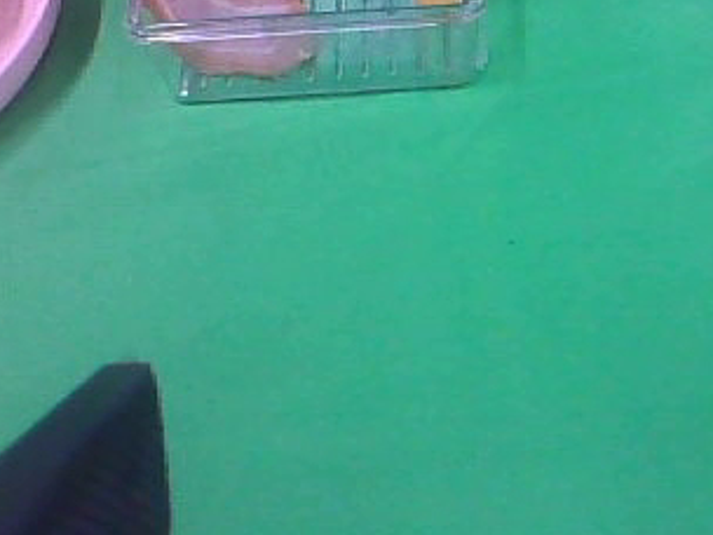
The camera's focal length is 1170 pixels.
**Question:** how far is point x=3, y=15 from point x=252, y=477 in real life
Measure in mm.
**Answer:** 233 mm

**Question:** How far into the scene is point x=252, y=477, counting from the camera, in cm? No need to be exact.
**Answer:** 38 cm

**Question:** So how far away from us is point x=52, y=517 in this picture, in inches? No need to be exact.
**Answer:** 4 in

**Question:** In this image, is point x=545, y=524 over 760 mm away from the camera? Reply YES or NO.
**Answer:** NO

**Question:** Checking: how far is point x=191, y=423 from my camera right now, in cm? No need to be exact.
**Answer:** 39 cm

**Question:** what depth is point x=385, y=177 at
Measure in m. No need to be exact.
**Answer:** 0.44 m

